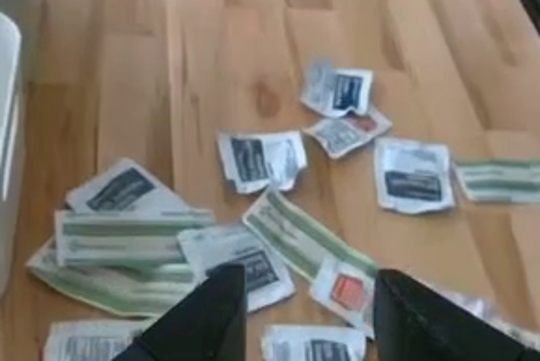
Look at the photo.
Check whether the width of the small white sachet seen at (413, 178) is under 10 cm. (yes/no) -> yes
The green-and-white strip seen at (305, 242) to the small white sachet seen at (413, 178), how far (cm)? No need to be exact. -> 9 cm
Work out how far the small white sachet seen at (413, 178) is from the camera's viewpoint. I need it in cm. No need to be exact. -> 39 cm
